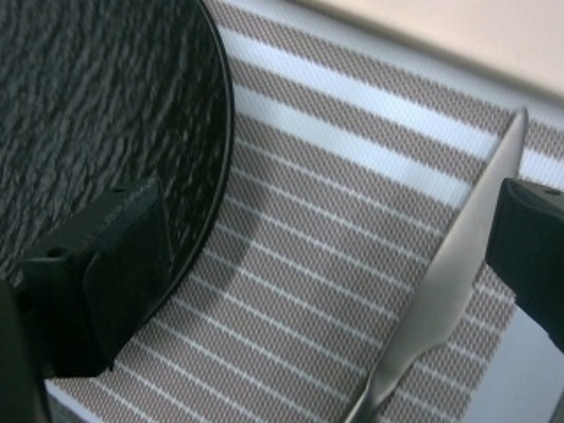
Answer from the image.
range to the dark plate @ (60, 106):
7.1 inches
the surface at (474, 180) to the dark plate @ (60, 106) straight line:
7.4 inches
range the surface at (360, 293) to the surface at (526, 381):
2.7 inches
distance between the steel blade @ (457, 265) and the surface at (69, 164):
6.8 inches
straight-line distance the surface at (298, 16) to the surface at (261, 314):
5.3 inches
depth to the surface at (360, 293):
6.0 inches
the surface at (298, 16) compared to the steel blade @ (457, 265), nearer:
the steel blade @ (457, 265)
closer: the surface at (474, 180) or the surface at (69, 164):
the surface at (474, 180)
